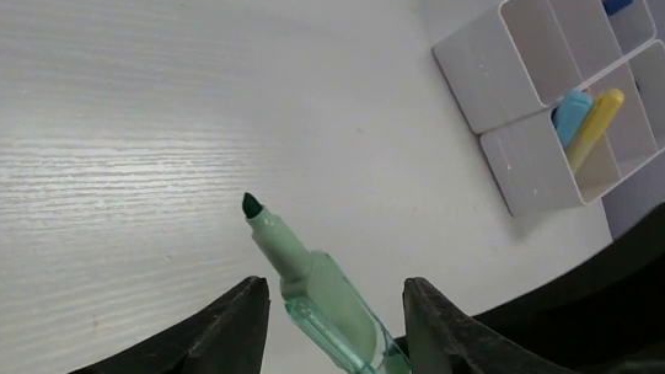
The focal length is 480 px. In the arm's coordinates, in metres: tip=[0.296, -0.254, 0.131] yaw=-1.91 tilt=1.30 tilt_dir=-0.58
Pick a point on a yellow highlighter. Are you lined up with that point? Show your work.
Yellow highlighter: at (609, 103)
Where the gripper would land if it went straight down: (322, 288)
Offset right in the picture ~ 0.274 m
Offset up in the picture ~ 0.185 m
Picture right, in the arm's axes = (cos(yaw), sin(yaw)) = (cos(-1.91), sin(-1.91)) = (-0.333, -0.943)
Picture up, in the arm's axes = (-sin(yaw), cos(yaw)) = (0.943, -0.333)
Move = offset right * picture right + offset up * picture up = 0.274 * (-0.333, -0.943) + 0.185 * (0.943, -0.333) = (0.083, -0.320) m
Goal = tip + move = (0.296, -0.254) + (0.083, -0.320) = (0.379, -0.574) m
Length of the move = sqrt(0.083**2 + (-0.320)**2) = 0.331 m
Lined up (within 0.02 m)? 0.331 >= 0.02, so no
